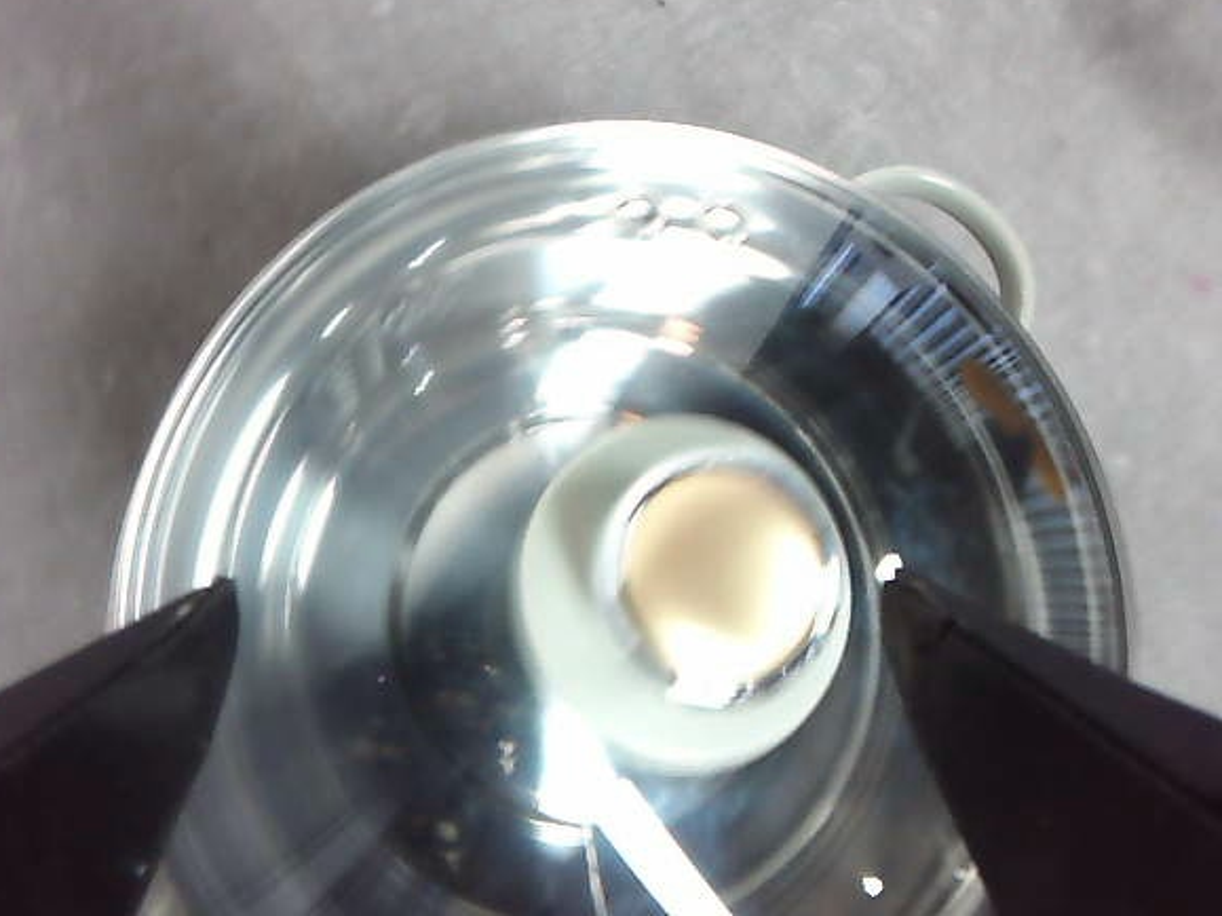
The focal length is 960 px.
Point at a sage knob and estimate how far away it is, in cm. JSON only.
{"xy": [691, 581], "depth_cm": 17.8}
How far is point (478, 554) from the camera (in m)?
0.319
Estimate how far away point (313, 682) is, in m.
0.269
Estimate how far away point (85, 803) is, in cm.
9.4
